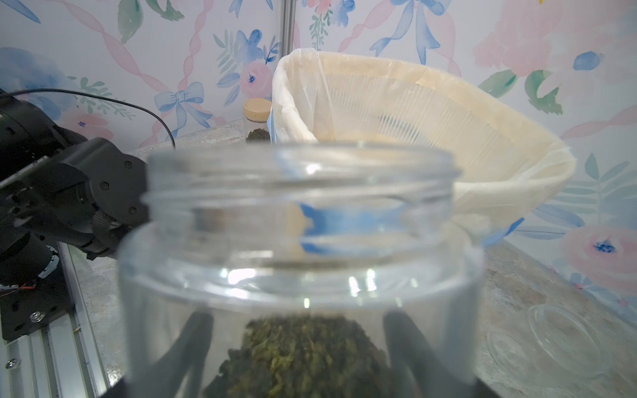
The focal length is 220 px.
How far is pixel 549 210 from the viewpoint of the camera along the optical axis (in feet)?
1.572

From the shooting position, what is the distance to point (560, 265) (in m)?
0.500

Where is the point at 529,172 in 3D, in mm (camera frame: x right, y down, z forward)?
(196, -22, 194)

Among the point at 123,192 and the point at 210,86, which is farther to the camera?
the point at 210,86

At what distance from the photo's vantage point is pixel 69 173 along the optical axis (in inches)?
6.32

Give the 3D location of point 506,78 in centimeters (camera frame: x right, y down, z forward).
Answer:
(40.9, -22.8, 45.1)

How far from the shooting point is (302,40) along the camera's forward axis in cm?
76.4

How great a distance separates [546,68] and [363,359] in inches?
24.02

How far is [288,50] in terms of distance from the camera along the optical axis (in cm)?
80.9

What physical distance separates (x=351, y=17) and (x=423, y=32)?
20.6 cm

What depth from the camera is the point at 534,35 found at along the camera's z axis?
1.330 feet

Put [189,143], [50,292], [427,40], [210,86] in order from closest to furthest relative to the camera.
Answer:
[50,292] < [427,40] < [189,143] < [210,86]

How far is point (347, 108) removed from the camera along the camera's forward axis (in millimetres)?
343

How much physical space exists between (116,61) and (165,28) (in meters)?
0.137

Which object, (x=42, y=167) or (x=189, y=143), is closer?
(x=42, y=167)

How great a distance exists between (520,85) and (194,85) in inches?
31.50

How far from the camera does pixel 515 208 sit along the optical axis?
0.165 metres
